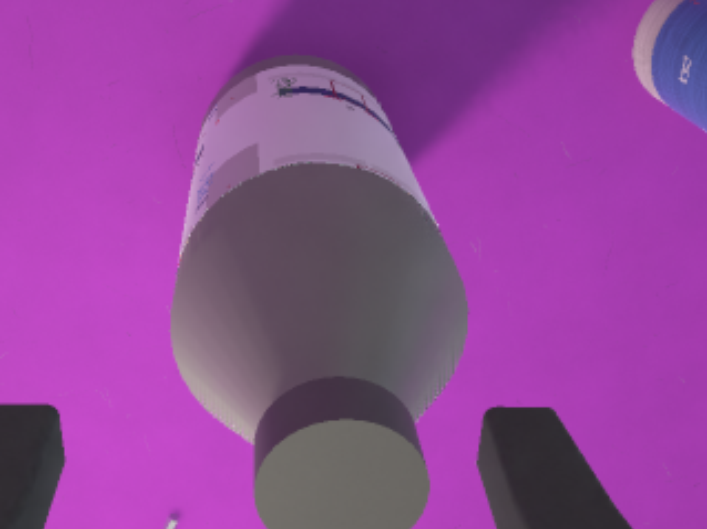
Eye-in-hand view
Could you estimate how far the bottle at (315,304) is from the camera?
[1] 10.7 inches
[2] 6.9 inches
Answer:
2
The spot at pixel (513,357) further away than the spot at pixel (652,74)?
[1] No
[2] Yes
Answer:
2
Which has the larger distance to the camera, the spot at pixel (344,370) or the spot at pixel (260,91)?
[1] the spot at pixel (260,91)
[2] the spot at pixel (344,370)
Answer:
1
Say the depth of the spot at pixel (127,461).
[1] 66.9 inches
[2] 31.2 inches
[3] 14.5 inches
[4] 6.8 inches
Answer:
3
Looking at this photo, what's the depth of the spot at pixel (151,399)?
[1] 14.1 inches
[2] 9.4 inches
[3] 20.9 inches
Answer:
1
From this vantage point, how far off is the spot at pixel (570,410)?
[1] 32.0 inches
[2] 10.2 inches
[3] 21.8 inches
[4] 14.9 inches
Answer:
4
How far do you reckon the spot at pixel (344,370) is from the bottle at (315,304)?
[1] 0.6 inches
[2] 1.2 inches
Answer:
1
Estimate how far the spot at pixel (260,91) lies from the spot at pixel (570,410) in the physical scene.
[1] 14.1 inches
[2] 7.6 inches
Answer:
2
